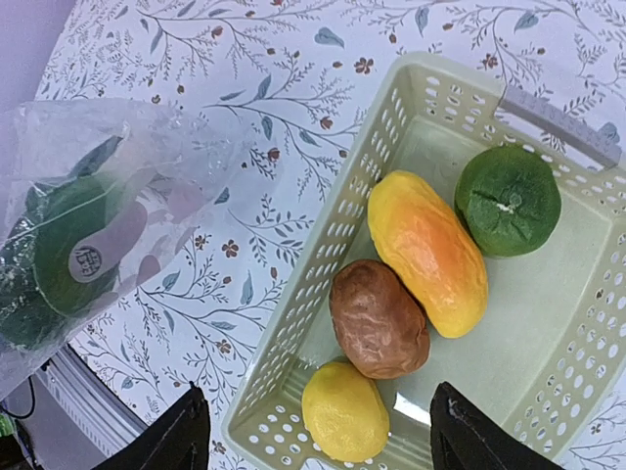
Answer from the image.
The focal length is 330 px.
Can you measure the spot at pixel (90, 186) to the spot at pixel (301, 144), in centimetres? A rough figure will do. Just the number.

17

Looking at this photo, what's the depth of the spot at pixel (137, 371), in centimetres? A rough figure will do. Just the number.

35

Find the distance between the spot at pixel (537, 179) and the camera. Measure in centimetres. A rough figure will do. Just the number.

17

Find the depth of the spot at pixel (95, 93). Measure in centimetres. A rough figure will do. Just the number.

37

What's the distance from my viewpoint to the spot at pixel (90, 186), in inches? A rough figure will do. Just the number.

6

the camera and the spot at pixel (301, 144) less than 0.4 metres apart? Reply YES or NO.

YES

